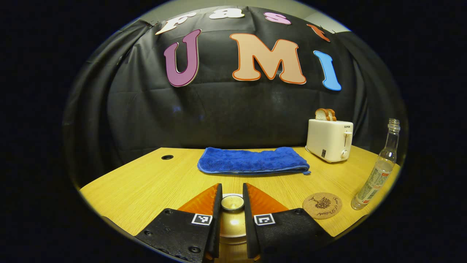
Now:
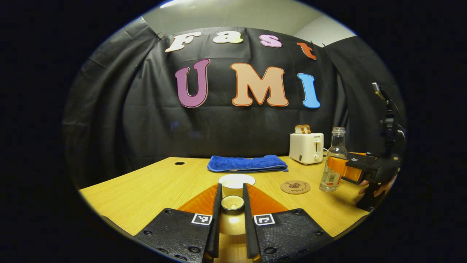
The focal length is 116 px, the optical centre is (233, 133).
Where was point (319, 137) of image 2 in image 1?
[349, 127]
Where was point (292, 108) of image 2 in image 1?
[310, 88]
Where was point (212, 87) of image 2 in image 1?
[206, 60]
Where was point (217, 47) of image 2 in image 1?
[214, 22]
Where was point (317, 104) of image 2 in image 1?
[338, 87]
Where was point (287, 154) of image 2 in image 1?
[304, 144]
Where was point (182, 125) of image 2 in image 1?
[171, 110]
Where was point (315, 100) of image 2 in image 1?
[336, 82]
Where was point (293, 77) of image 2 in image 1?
[309, 53]
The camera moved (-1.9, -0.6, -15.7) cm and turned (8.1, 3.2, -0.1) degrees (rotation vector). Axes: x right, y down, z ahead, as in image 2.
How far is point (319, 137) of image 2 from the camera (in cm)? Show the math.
In image 1: (349, 127)
Lens distortion: too large to triangulate
Depth by eye ~ 40.8 cm
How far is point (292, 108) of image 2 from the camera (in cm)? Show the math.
In image 1: (310, 88)
Lens distortion: too large to triangulate
Depth by eye ~ 61.7 cm
